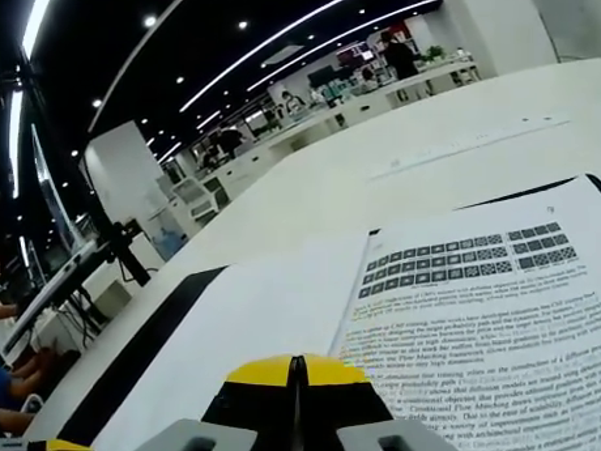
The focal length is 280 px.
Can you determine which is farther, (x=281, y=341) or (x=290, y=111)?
(x=290, y=111)

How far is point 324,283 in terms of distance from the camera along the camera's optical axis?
0.629 feet

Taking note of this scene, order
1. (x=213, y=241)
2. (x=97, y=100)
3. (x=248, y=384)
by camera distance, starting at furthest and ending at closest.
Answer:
1. (x=97, y=100)
2. (x=213, y=241)
3. (x=248, y=384)

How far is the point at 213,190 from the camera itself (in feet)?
10.548

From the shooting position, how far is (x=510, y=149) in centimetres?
22.6

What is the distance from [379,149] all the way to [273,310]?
14.72 inches

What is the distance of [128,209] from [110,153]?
1.076 m

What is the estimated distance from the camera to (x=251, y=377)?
0.082 meters

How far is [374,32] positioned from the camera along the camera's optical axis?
5.332 metres

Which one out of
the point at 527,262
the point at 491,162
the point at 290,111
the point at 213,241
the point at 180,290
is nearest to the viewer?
the point at 527,262

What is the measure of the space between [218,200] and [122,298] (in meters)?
1.803

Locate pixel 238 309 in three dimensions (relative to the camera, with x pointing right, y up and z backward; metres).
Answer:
(-0.053, -0.072, -0.226)

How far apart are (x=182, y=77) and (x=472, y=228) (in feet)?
17.760

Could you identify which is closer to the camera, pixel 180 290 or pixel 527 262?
pixel 527 262

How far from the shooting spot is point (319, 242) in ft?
0.842

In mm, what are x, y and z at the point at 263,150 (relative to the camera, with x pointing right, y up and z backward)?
(-356, 723, -2589)

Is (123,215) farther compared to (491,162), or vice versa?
(123,215)

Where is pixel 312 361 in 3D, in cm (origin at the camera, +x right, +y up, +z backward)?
(0.5, -5.3, -9.9)

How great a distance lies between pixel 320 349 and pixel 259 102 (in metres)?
6.348

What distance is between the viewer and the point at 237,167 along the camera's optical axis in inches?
105.82

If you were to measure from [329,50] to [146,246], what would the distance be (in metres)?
5.959

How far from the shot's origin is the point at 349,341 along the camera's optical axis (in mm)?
131

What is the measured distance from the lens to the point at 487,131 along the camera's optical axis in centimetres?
29.7
